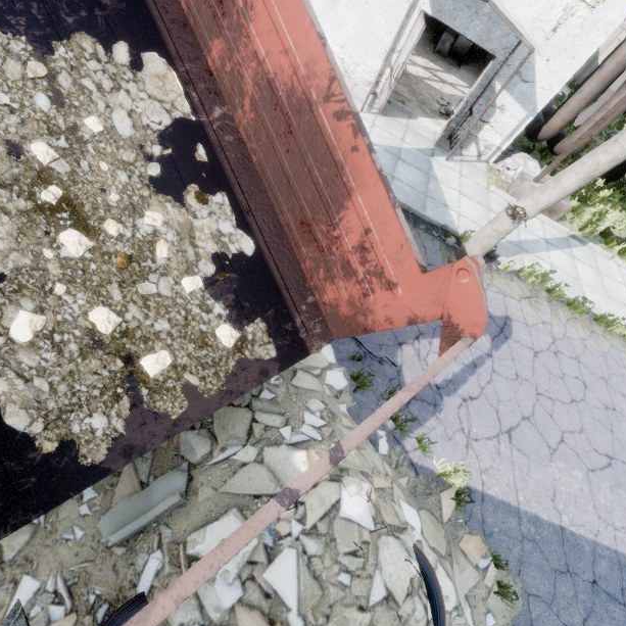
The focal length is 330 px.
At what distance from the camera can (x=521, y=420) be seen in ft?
19.0

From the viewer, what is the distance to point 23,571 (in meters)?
2.87

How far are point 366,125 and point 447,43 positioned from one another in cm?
932

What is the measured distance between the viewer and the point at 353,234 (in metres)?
2.73

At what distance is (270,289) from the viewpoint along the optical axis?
3234 millimetres

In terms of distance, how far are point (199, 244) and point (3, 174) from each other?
1364 millimetres

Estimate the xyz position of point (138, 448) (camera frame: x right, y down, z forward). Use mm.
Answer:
(-1292, 1004, 2429)

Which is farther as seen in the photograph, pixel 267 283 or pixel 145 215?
pixel 267 283

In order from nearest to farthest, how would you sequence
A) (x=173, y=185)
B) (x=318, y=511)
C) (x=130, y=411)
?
(x=130, y=411) → (x=173, y=185) → (x=318, y=511)

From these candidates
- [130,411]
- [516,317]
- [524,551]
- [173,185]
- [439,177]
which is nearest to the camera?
[130,411]

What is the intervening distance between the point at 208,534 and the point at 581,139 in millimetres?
11957

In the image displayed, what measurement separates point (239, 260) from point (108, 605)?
3.14 m

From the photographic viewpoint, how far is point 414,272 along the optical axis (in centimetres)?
242

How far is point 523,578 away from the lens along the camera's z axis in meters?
4.44

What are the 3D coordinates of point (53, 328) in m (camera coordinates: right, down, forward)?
(-1.80, 0.11, 2.27)

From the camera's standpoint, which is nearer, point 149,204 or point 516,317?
point 149,204

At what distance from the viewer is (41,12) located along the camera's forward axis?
2619mm

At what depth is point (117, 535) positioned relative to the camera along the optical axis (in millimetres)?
2995

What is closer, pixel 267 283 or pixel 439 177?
pixel 267 283

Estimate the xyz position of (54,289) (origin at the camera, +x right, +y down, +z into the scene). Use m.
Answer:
(-1.83, -0.17, 2.31)

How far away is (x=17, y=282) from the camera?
7.27ft

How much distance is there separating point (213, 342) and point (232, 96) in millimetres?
2465

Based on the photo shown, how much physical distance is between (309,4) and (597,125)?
992cm
